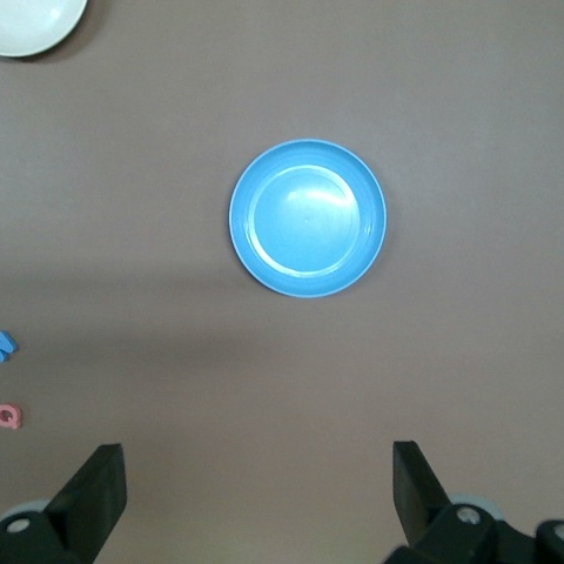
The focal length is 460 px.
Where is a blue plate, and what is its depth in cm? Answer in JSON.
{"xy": [307, 205], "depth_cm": 58.8}
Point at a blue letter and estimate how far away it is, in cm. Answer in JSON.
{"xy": [1, 346], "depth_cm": 60.8}
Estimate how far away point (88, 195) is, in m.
0.586
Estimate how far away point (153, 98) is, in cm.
56.9
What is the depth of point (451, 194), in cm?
59.1
